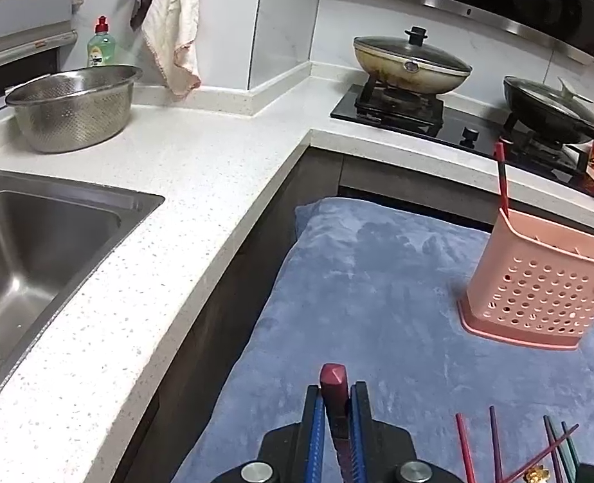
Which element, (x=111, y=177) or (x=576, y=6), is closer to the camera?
(x=111, y=177)

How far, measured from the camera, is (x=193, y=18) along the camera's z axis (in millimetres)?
680

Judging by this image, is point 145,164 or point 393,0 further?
point 393,0

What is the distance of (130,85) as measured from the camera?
2.072ft

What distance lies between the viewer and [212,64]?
0.768m

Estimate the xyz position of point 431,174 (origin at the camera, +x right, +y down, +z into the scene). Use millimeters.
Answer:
(276, -145, 784)

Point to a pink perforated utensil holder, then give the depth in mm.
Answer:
(541,287), 377 mm

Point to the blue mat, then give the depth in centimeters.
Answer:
(368, 287), 48.7 centimeters

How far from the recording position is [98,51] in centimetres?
73.3

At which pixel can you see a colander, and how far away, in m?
(72, 110), 0.558 m

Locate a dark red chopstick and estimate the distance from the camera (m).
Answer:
(335,390), 0.115 m

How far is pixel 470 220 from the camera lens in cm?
82.0

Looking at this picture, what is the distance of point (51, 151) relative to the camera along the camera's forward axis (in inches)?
23.45

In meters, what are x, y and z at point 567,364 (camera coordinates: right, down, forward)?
(0.346, 0.149, 0.403)

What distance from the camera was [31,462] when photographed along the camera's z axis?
196 millimetres

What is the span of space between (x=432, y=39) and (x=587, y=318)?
1055 millimetres

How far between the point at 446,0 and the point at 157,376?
4.025 feet

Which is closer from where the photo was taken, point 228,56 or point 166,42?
point 166,42

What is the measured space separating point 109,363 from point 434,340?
339 mm

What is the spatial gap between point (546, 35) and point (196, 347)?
128.6cm

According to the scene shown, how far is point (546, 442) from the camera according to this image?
0.312m
